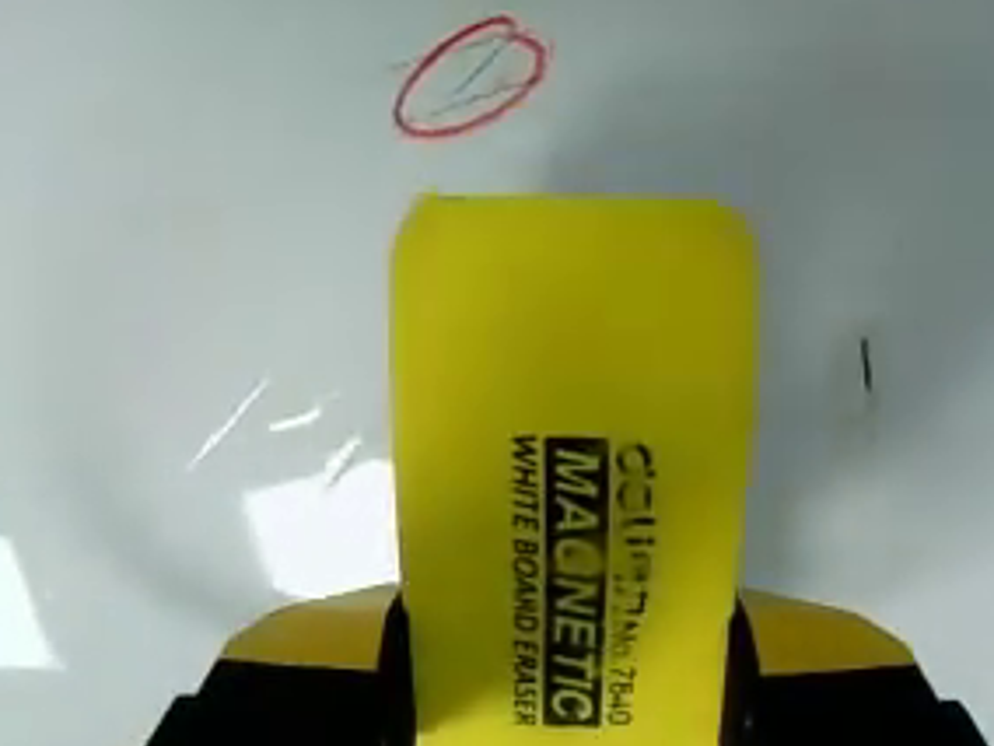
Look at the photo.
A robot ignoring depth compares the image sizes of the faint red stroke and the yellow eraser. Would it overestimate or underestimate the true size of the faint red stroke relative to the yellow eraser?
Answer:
Underestimate.
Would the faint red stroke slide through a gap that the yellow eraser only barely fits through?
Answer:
Yes.
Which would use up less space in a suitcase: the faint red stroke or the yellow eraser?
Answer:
The faint red stroke.
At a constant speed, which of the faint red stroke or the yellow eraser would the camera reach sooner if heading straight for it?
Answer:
The yellow eraser.
